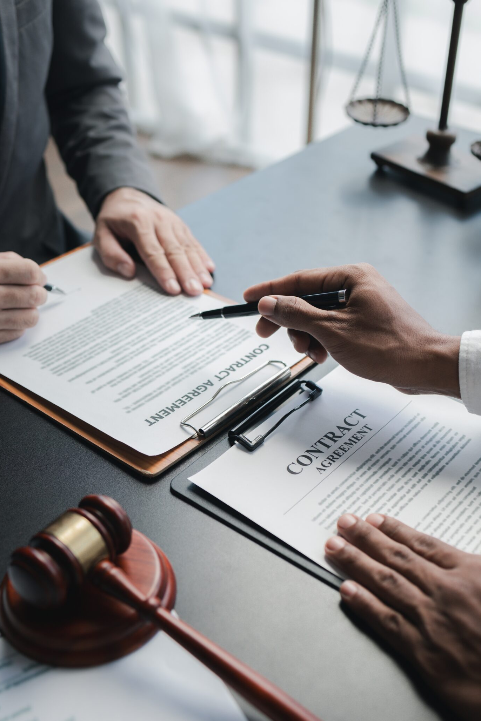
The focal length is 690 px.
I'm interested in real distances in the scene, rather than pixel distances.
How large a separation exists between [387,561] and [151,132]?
344 centimetres

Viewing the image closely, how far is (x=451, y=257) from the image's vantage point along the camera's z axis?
1.09 meters

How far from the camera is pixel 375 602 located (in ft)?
1.89

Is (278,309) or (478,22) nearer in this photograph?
(278,309)

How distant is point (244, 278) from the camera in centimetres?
105

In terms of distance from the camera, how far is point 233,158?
3.37 metres

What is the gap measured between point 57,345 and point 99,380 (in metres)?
0.11

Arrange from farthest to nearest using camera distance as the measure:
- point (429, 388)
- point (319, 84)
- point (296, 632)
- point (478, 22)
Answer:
1. point (319, 84)
2. point (478, 22)
3. point (429, 388)
4. point (296, 632)

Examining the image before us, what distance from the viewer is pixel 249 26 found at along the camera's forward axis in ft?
9.83

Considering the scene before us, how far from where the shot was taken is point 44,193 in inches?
56.4

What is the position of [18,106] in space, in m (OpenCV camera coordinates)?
(-0.40, -0.46, 1.26)

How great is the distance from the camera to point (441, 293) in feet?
3.30

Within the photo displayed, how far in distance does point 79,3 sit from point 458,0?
702mm

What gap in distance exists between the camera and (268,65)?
3.31 metres

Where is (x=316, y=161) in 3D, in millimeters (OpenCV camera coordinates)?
(152, -395, 1367)

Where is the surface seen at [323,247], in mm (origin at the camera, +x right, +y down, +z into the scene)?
(135, -182, 1108)

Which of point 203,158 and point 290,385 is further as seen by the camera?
point 203,158

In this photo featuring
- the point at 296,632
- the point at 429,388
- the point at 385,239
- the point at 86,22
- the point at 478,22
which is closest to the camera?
the point at 296,632

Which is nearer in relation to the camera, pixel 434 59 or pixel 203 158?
pixel 434 59

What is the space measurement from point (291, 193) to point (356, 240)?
0.66 feet

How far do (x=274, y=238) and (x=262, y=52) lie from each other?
248 centimetres

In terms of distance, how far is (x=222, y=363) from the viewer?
87cm

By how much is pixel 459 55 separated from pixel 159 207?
196 cm
